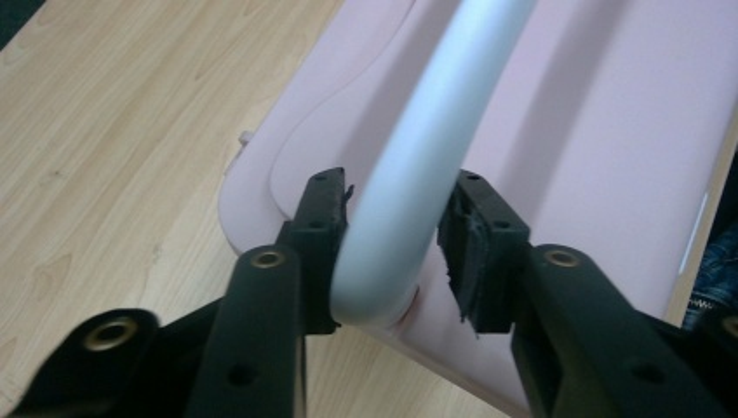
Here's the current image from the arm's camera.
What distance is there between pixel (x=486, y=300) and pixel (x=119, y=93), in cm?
Straight line: 36.6cm.

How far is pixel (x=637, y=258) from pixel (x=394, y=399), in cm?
Roughly 17.2cm.

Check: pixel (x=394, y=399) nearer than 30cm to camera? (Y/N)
Y

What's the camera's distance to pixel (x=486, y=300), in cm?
Somewhere near 8.5cm.

